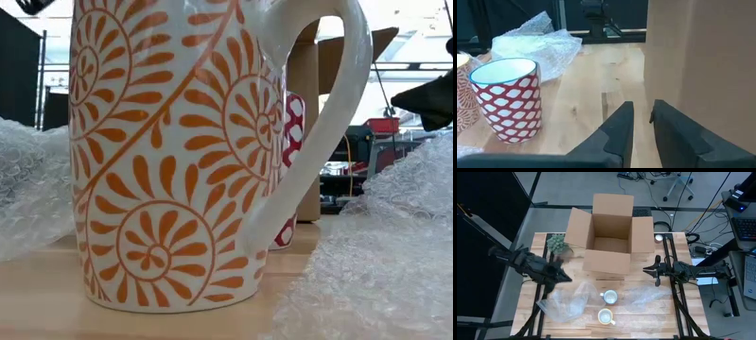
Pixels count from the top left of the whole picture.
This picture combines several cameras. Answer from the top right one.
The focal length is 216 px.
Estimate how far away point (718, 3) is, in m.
0.169
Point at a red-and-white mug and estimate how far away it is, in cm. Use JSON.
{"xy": [508, 100], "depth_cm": 27.6}
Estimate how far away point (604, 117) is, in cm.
36.8
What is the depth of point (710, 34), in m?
0.181
